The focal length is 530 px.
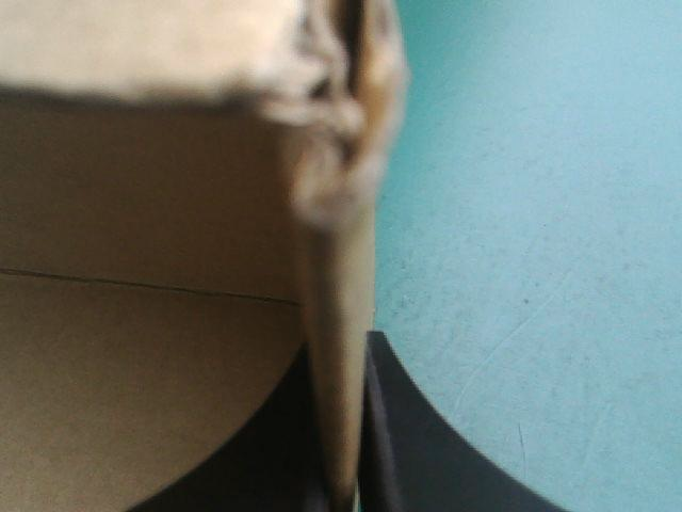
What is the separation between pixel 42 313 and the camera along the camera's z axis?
0.217m

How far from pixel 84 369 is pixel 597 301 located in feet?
0.695

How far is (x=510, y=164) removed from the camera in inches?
10.33

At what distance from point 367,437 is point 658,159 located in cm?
23.9

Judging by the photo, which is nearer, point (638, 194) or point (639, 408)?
point (639, 408)

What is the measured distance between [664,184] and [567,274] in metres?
0.070

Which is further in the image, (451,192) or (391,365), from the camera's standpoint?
(451,192)

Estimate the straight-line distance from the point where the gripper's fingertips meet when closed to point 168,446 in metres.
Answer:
0.111

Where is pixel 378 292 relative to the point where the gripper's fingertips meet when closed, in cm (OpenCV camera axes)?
(1.6, -0.5, 11.1)

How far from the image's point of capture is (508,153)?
10.48 inches

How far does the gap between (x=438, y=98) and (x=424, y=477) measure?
0.247 metres

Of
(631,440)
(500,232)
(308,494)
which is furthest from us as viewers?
(500,232)

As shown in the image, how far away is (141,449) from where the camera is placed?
7.79 inches

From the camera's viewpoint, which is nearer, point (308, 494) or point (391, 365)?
point (308, 494)

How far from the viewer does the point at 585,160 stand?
0.261m

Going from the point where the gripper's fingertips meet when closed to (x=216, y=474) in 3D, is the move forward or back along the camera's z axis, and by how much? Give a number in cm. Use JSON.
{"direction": "back", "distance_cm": 5.6}

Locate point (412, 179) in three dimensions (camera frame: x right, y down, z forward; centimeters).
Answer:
(3.7, -2.6, 26.2)

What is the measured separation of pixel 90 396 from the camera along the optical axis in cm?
20.5

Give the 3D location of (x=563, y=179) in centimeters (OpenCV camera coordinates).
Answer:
(10.8, -2.5, 25.6)

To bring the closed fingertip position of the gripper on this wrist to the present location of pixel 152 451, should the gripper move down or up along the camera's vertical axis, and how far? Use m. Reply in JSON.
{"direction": "down", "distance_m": 0.050}

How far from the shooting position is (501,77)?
291 millimetres

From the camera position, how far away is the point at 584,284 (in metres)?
0.230

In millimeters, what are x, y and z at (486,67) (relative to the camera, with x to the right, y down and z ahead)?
(82, -91, 295)

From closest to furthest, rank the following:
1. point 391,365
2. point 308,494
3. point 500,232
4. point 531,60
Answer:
point 308,494 → point 391,365 → point 500,232 → point 531,60

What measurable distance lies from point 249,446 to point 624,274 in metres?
0.208

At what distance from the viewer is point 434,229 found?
0.812 feet

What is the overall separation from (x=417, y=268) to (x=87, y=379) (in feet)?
0.469
